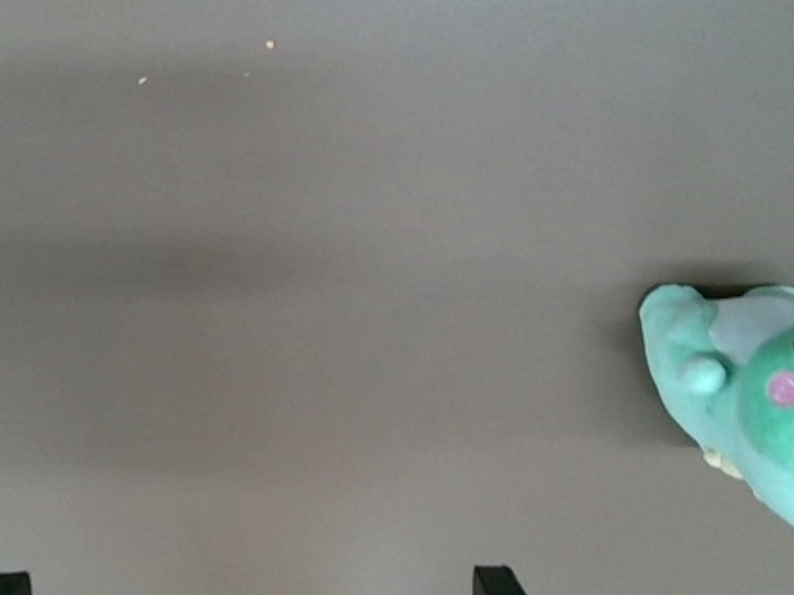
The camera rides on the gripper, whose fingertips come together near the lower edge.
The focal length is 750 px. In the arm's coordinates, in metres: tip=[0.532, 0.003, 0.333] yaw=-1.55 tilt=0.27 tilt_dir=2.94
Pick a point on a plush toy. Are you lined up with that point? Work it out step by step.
Plush toy: at (789, 386)
Spot straight below the gripper: (313, 207)
Gap right in the picture ≈ 0.236 m
Gap up in the picture ≈ -0.052 m
Picture right, in the arm's axes = (cos(yaw), sin(yaw)) = (cos(-1.55), sin(-1.55)) = (0.021, -1.000)
Picture up, in the arm's axes = (-sin(yaw), cos(yaw)) = (1.000, 0.021)
Move = gap right × picture right + gap up × picture up = 0.236 × (0.021, -1.000) + (-0.052) × (1.000, 0.021) = (-0.047, -0.237) m
Target = tip + move = (0.532, 0.003) + (-0.047, -0.237) = (0.485, -0.234) m
Length of the move = √((-0.047)² + (-0.237)²) = 0.242 m
Lined up (within 0.02 m)? 0.242 ≥ 0.02, so no
